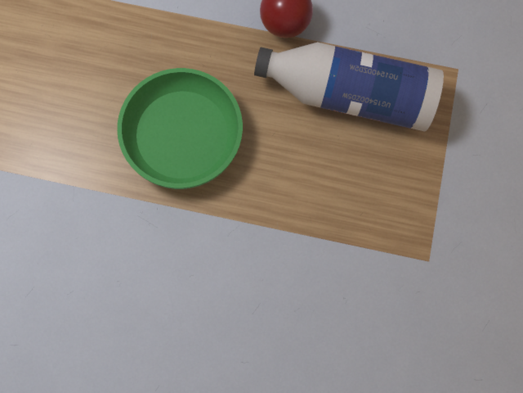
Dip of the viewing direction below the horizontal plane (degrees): 77
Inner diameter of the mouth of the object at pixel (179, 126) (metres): 0.119
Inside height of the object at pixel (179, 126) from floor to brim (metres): 0.025
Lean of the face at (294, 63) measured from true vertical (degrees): 61
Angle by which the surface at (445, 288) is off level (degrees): 0
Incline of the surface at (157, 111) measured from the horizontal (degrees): 0
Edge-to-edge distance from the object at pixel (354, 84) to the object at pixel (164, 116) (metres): 0.031
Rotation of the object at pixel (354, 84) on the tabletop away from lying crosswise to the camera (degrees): 13
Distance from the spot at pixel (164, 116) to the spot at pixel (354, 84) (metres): 0.201
